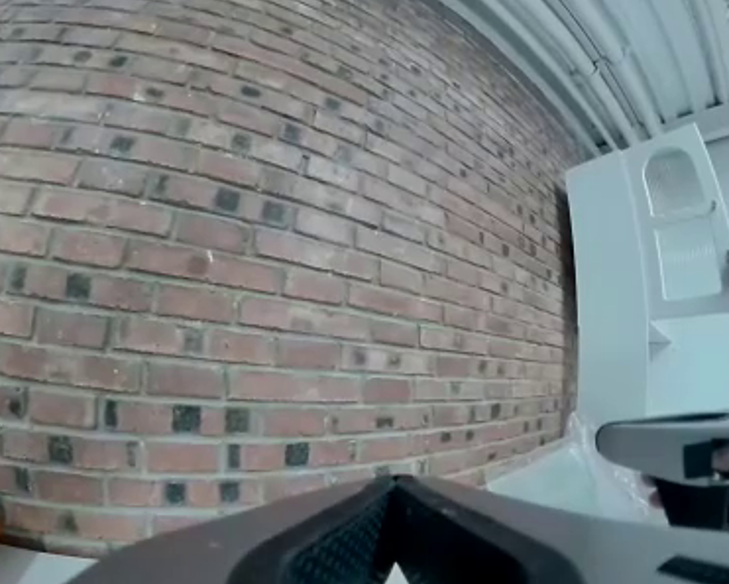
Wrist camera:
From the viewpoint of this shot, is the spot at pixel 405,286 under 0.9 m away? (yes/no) yes
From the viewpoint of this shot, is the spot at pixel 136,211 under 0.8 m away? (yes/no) yes
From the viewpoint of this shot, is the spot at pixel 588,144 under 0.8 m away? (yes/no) no
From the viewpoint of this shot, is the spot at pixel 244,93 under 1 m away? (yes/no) yes
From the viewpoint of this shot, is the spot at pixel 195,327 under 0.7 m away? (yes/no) yes
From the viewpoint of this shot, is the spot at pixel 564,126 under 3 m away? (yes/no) yes
